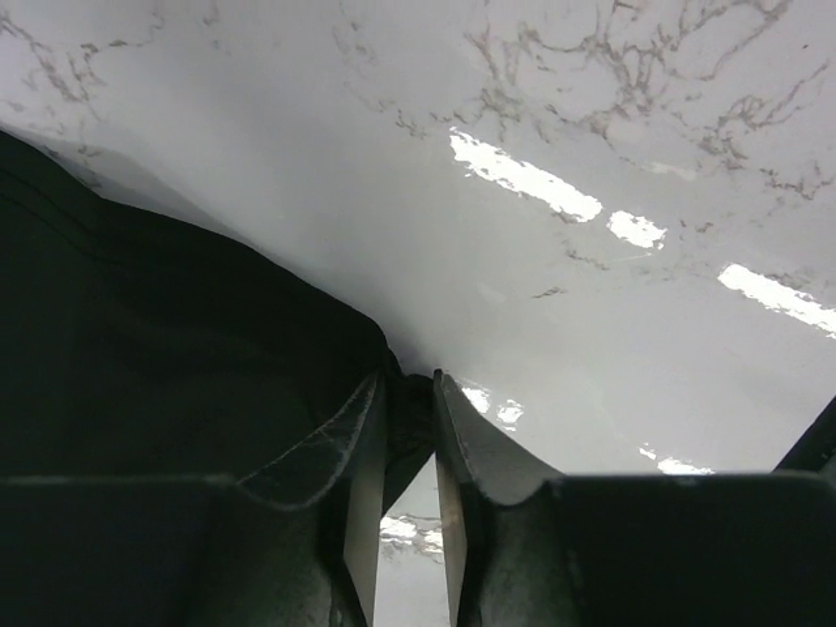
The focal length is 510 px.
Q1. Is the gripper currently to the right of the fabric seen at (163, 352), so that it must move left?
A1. yes

